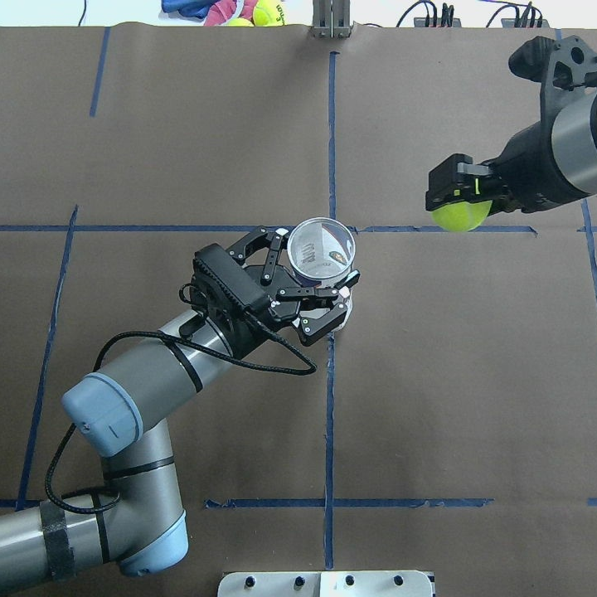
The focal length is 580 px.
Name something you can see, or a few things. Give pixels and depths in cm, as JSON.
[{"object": "pink cloth", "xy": [222, 10], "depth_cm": 116.4}, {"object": "blue cloth", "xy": [199, 9], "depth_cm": 117.0}, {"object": "spare tennis ball on desk", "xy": [265, 12], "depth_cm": 111.5}, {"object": "aluminium frame post", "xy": [331, 18], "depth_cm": 99.2}]
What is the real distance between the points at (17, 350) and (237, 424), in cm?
33.5
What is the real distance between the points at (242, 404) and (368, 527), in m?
0.233
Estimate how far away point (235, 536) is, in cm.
74.0
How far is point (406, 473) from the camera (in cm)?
76.7
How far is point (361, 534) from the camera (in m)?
0.739
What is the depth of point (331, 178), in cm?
92.9
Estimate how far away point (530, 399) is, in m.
0.807
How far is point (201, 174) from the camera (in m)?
0.930
